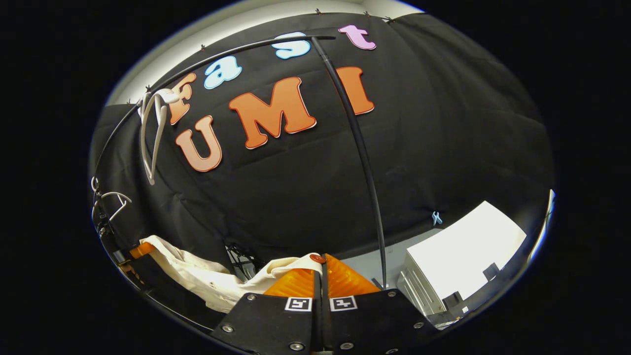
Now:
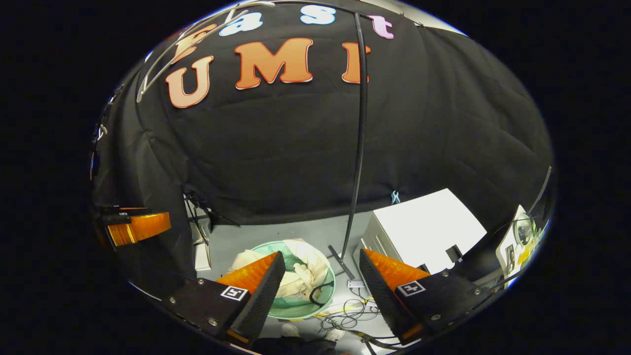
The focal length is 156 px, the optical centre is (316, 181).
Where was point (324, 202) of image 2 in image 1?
[364, 239]
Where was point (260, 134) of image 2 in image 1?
[285, 188]
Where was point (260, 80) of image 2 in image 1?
[266, 136]
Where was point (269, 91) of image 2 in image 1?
[280, 145]
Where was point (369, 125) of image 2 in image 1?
[390, 155]
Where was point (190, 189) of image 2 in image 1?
[231, 241]
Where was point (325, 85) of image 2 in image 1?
[332, 125]
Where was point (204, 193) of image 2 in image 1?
[245, 243]
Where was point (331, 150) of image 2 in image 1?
[359, 190]
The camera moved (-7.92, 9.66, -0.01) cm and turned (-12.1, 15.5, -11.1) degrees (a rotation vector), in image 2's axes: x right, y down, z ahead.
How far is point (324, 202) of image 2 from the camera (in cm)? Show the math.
Same point in image 1: (364, 239)
Lens distortion: too large to triangulate
Estimated depth ≈ 115.6 cm
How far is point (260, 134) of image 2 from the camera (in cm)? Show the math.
Same point in image 1: (285, 188)
Lens distortion: too large to triangulate
Estimated depth ≈ 74.3 cm
